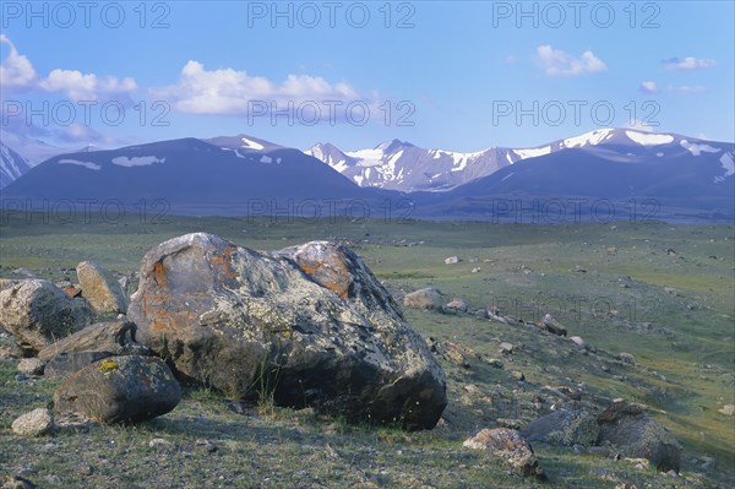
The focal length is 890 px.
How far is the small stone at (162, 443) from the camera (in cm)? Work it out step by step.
Opposite edges: (148, 443), (173, 445)
Physical size ≈ 29.9 cm
Size in the image = sqrt((173 - 148)^2 + (445 - 443)^2) = 25 px
Depth = focal length * physical size / size in the image = 890 * 29.9 / 25 = 1064.4 cm
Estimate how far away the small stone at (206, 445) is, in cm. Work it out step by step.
Opposite edges: (196, 440), (217, 451)
Physical size ≈ 28.5 cm
Size in the image = sqrt((217 - 196)^2 + (451 - 440)^2) = 24 px
Depth = focal length * physical size / size in the image = 890 * 28.5 / 24 = 1056.9 cm
